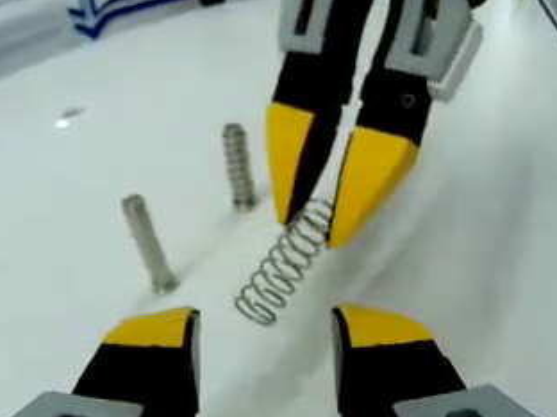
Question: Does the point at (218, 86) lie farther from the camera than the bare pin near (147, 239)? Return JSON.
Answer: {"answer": true}

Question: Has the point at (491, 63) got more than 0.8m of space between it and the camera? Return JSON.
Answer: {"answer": false}

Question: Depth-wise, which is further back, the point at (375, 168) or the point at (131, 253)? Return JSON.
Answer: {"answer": "point at (131, 253)"}

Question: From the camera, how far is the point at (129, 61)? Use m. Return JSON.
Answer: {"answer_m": 0.652}

